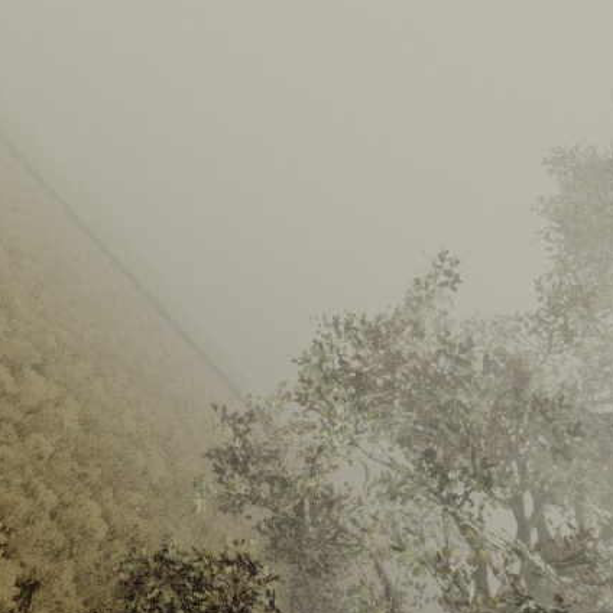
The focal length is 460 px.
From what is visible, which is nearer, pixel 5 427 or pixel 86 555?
pixel 86 555

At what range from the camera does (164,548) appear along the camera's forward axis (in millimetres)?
8248

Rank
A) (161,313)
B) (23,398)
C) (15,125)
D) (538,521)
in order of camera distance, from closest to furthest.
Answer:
(23,398) → (538,521) → (161,313) → (15,125)

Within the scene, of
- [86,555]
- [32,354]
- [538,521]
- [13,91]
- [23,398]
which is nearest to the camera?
[86,555]

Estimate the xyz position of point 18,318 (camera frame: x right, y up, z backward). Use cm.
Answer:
(-812, -34, -1213)

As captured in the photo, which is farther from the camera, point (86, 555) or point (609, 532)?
point (609, 532)

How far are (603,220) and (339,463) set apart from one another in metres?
8.26

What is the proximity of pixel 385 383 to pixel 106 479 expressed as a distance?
6445 millimetres

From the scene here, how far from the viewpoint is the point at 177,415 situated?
1776 centimetres

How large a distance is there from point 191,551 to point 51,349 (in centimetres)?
620

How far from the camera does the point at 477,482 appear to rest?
846 cm

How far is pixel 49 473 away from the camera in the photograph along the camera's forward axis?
848 centimetres

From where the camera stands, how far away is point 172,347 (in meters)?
27.3

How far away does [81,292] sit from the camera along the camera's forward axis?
1775 cm

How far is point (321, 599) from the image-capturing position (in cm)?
1472

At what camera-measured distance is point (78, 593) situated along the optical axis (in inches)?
295

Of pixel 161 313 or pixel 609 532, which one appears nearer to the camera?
pixel 609 532

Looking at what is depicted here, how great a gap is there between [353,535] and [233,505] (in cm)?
291

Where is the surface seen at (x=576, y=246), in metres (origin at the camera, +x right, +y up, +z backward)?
(6.57, 1.55, -12.30)

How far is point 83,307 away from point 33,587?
12.9 metres
